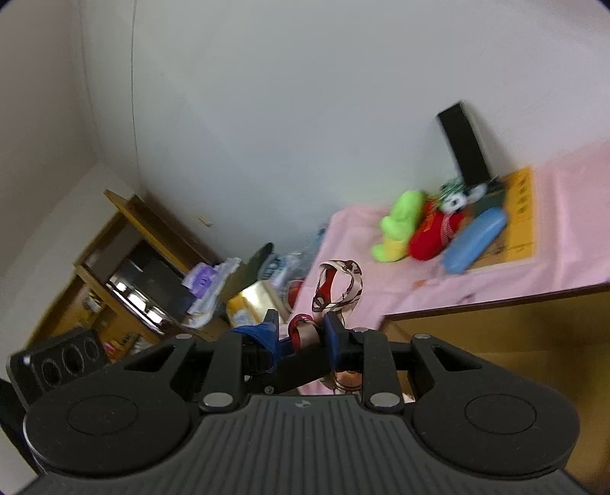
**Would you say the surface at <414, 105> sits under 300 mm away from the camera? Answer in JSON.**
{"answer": false}

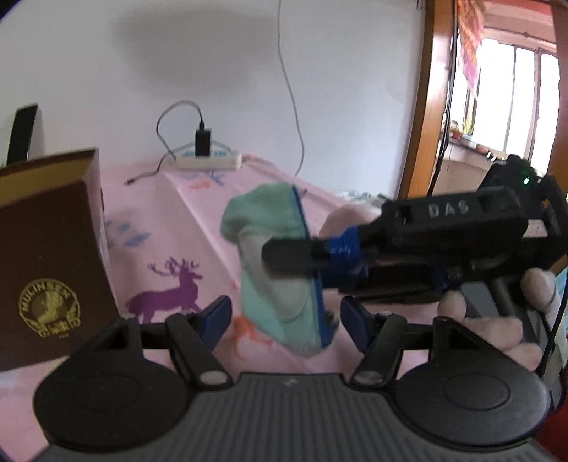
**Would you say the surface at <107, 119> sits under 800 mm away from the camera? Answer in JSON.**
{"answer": true}

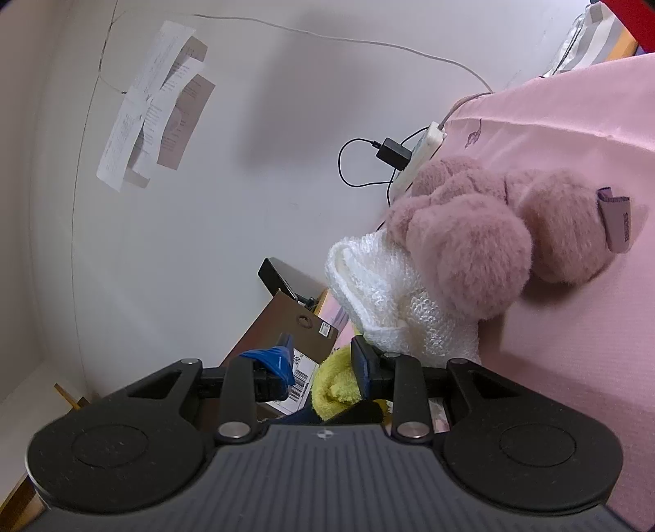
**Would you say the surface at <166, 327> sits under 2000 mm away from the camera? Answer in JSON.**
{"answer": true}

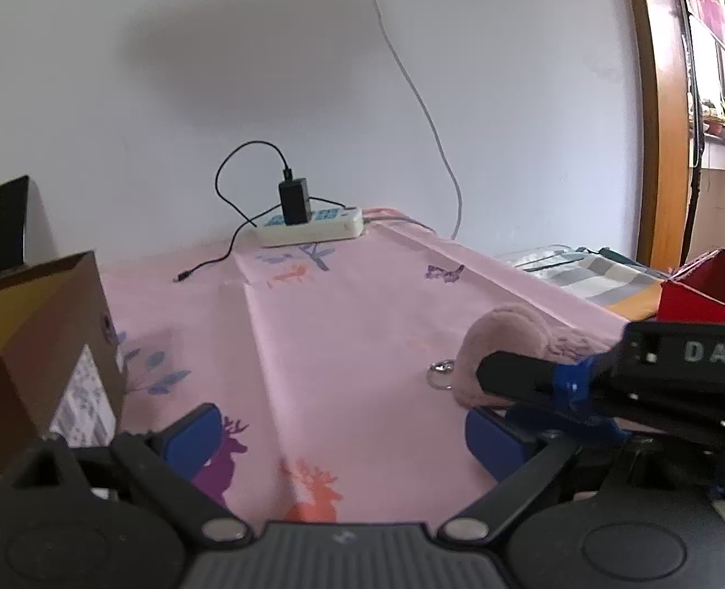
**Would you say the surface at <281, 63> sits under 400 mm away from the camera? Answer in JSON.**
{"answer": false}

